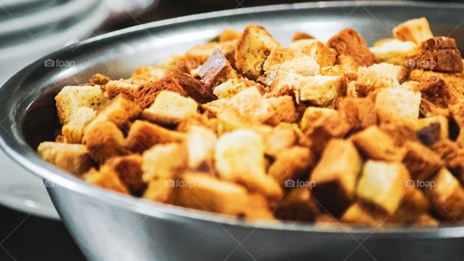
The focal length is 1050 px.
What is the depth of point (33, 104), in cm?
37.5
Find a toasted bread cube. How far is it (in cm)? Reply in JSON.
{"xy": [211, 194], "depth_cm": 29.5}
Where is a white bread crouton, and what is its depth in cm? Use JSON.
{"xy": [170, 108], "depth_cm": 35.7}
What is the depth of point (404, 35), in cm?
45.2
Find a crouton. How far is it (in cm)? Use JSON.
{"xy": [336, 175], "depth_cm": 29.9}
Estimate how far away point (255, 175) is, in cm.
30.6
